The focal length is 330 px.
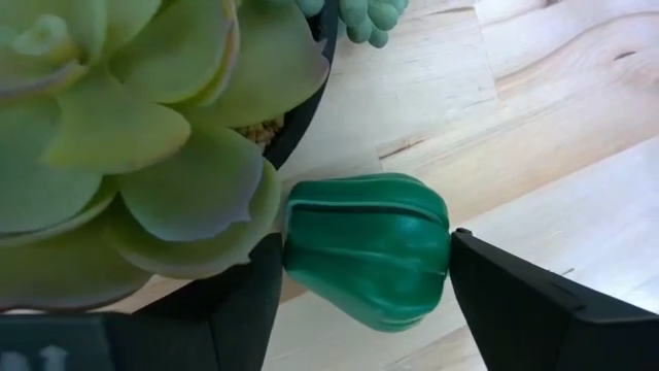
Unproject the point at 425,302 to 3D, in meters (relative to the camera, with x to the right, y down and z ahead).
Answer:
(0.027, 0.033, 0.098)

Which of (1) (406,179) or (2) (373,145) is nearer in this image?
(1) (406,179)

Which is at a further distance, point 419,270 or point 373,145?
point 373,145

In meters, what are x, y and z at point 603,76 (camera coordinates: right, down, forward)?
(0.130, -0.054, 0.158)

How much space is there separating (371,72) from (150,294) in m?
0.115

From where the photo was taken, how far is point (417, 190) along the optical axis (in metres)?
0.105

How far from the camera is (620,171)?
164 millimetres

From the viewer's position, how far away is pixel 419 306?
0.097 metres

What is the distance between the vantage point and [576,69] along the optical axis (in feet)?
0.506

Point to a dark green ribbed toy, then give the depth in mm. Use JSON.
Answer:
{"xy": [366, 247], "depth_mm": 97}

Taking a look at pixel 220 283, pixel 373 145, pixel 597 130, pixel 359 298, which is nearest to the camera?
pixel 220 283

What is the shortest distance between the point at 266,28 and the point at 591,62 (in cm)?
17.0

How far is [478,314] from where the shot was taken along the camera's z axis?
8.6cm

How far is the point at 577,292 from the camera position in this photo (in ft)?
0.213

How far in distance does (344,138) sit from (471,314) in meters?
0.074

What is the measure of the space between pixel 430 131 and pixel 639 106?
117 millimetres

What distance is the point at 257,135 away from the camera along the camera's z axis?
0.221 feet

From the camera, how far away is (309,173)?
4.97 inches
